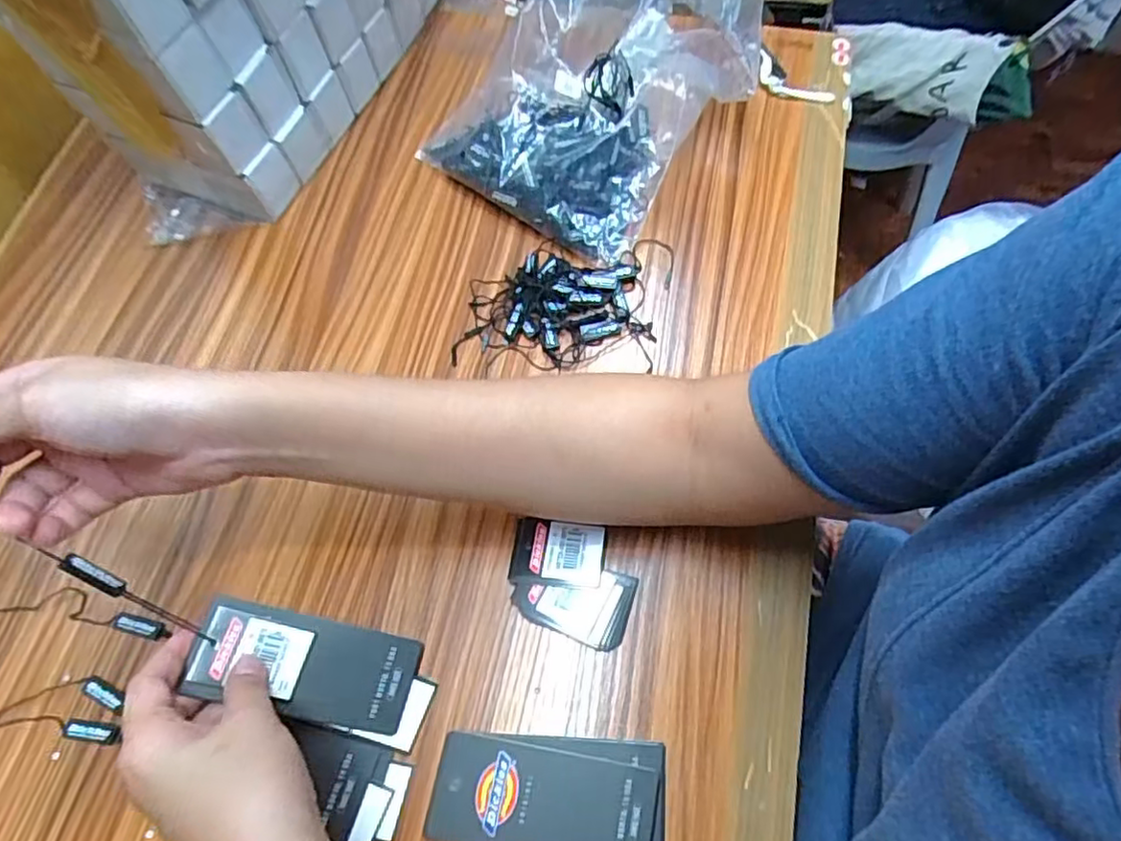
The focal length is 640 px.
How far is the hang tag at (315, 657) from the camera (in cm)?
33.6
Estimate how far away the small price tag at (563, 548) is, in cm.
37.4
